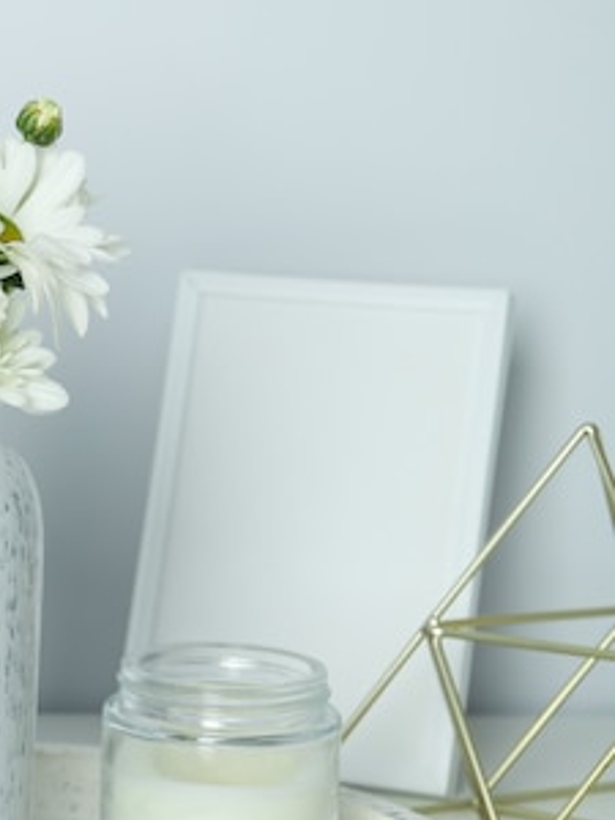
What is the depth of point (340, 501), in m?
1.155
